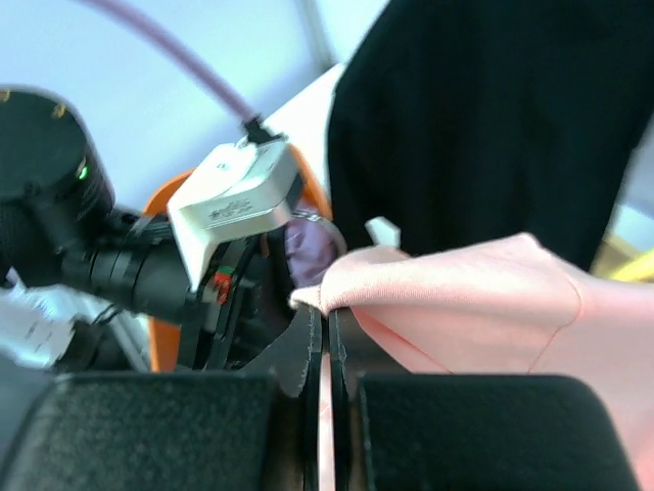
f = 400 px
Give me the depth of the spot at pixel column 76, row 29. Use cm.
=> Roughly 64.0 centimeters
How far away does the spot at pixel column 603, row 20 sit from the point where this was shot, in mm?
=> Roughly 289 millimeters
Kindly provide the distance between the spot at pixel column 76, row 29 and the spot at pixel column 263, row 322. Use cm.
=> Roughly 68.9 centimeters
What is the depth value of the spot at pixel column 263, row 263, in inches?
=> Roughly 8.3 inches
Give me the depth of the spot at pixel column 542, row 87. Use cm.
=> Roughly 33.0 centimeters
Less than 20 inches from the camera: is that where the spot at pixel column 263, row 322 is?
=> Yes
